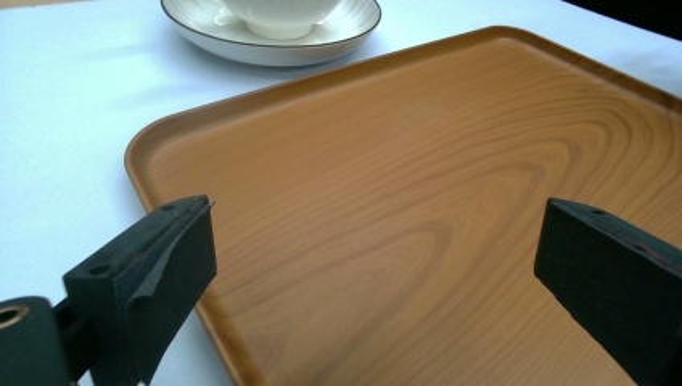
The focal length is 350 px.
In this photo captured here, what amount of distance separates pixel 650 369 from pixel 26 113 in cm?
29.7

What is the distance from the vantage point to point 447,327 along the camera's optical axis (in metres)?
0.15

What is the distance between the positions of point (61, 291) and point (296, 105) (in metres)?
0.17

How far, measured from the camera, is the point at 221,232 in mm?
167

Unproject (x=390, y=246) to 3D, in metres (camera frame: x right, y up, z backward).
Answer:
(0.024, -0.026, -0.172)

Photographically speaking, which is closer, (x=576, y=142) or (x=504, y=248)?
(x=504, y=248)

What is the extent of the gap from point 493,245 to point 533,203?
47 mm

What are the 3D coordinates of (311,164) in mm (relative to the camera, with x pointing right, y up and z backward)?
(-18, 17, -204)

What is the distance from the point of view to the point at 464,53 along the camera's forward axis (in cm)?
33.2

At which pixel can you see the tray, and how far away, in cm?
(419,201), 19.5 cm

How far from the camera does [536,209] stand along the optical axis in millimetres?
200

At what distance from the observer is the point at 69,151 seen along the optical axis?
19.1 cm

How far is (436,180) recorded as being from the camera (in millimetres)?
207

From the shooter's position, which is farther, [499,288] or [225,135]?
[225,135]

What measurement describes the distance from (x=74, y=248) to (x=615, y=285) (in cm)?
19.2

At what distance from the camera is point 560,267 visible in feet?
0.28

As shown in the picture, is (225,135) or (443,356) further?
(225,135)

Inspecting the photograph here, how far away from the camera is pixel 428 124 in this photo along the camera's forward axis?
24.5cm
